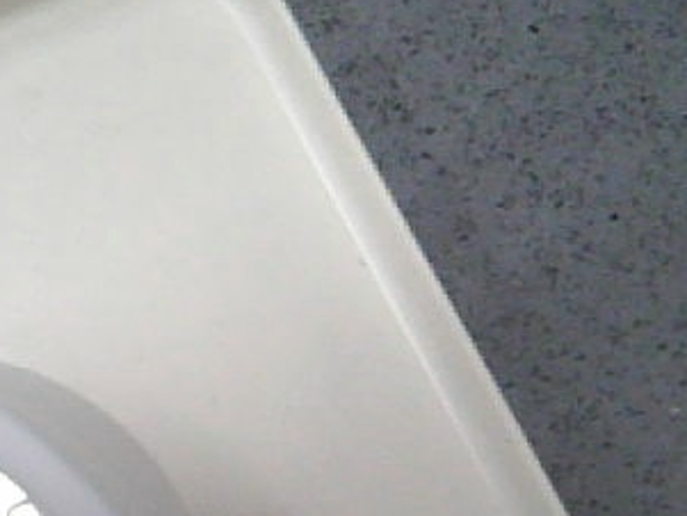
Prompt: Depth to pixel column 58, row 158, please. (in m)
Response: 0.284 metres

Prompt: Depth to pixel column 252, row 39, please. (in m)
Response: 0.304 metres

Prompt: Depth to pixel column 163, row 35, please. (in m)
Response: 0.300 metres

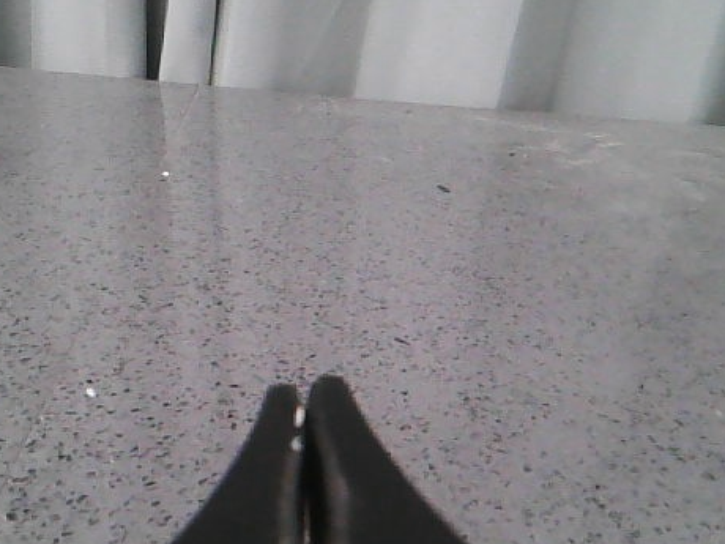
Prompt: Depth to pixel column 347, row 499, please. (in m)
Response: 0.082 metres

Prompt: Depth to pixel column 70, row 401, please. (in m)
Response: 0.250 metres

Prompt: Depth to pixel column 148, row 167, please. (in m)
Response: 0.439 metres

